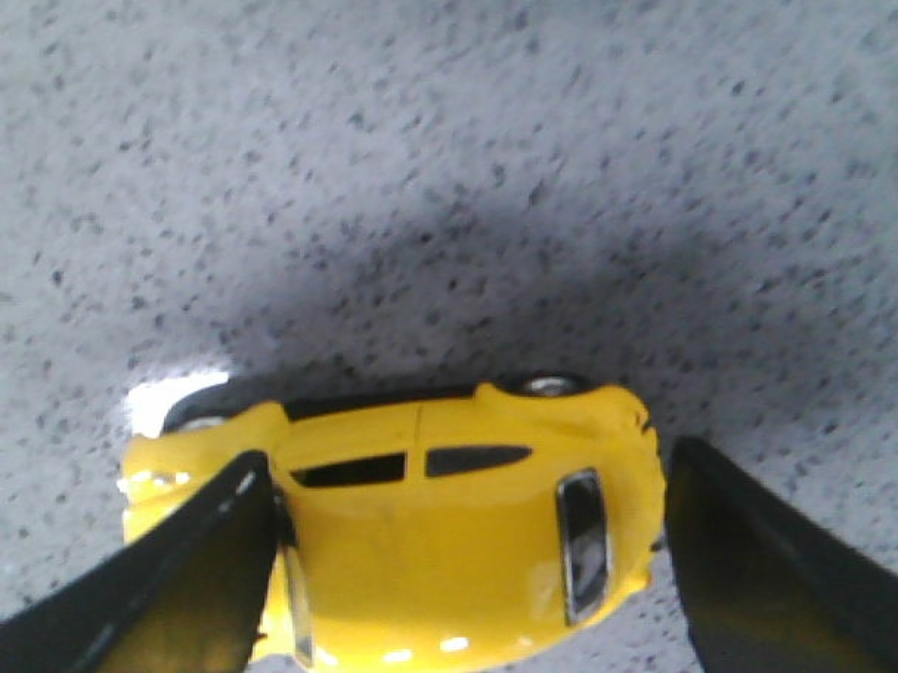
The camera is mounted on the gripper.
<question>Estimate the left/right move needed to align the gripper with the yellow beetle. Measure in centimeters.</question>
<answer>left: 0.3 cm</answer>
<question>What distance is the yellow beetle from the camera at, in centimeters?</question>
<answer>about 10.7 cm</answer>
